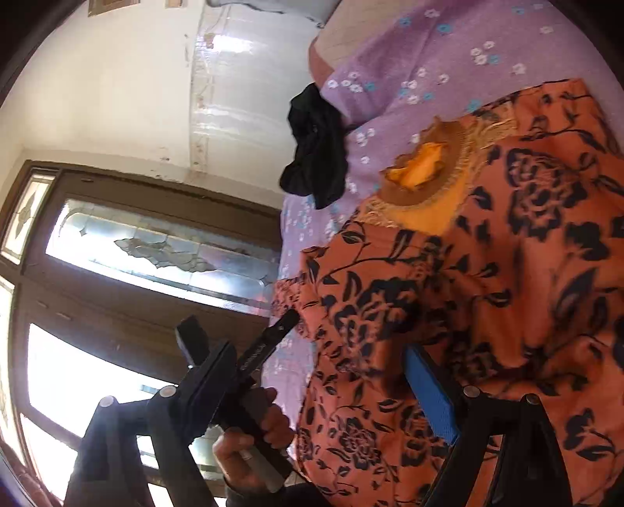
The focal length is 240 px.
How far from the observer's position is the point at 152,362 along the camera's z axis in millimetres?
869

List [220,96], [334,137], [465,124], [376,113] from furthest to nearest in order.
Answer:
[220,96] → [334,137] → [376,113] → [465,124]

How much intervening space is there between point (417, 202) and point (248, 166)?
3.534ft

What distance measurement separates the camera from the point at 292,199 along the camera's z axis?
89.3 centimetres

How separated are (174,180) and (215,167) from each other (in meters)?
0.256

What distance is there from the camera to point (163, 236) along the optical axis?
1045 millimetres

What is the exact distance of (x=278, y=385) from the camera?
555mm

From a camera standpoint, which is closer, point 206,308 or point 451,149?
point 451,149

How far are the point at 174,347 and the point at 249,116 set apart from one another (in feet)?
3.530

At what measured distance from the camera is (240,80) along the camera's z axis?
0.642 metres

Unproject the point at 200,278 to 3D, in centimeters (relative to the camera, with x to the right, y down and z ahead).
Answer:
(-57.0, 2.3, 108.4)

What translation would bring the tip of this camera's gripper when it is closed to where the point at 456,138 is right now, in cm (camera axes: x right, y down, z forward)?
(17.4, -20.6, 9.7)

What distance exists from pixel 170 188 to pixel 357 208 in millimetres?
1172

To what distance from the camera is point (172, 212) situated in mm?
1088

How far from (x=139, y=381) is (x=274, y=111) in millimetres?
1359

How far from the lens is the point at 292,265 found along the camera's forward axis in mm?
741

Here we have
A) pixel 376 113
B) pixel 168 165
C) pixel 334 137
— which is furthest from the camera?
pixel 168 165

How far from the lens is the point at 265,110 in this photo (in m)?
0.792

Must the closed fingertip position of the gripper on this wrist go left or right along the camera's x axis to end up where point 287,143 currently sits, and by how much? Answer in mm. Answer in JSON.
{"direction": "left", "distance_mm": 130}

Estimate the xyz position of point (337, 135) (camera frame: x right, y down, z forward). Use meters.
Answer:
(0.053, -0.340, 0.521)

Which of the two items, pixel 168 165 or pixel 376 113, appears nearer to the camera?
pixel 376 113

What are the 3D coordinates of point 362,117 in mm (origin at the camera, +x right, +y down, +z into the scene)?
(109, -371, 475)

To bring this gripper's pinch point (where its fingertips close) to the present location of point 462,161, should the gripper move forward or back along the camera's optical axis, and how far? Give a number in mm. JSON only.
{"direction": "forward", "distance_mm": 86}

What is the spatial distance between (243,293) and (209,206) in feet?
1.675

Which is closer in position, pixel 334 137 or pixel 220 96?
pixel 334 137

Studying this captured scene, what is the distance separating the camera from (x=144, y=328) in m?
0.892

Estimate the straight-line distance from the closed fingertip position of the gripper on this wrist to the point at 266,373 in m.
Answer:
0.620
